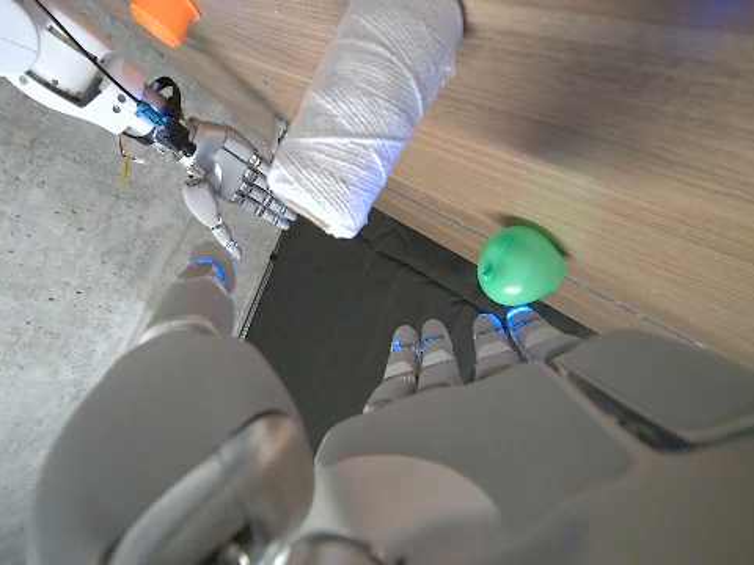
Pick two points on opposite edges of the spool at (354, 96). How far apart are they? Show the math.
True span ~ 4.7 cm
Edge pixels: (314, 76), (415, 128)
Span in pixels = sqrt((415 - 314)**2 + (128 - 76)**2) = 114 px
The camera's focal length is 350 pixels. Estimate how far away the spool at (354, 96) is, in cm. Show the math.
Depth = focal length * true span / span in pixels = 350 * 4.7 / 114 = 14.4 cm
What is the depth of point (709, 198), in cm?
15.9
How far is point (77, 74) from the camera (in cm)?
37.2
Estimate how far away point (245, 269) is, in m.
1.22
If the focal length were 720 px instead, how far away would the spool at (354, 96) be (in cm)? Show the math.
Depth = focal length * true span / span in pixels = 720 * 4.7 / 114 = 29.7 cm
